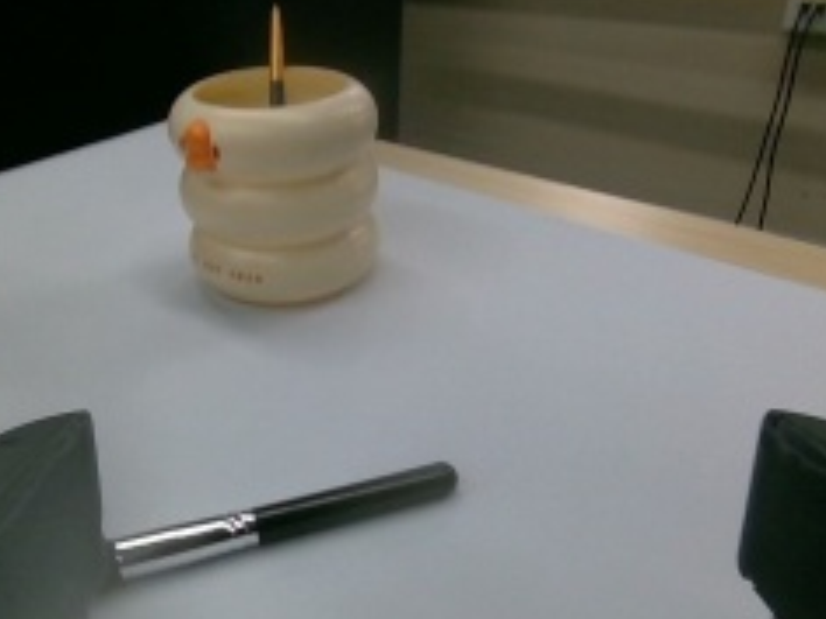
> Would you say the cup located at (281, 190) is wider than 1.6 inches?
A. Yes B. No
A
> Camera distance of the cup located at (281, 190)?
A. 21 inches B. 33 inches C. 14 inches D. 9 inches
C
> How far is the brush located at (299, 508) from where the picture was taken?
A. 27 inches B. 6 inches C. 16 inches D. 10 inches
D
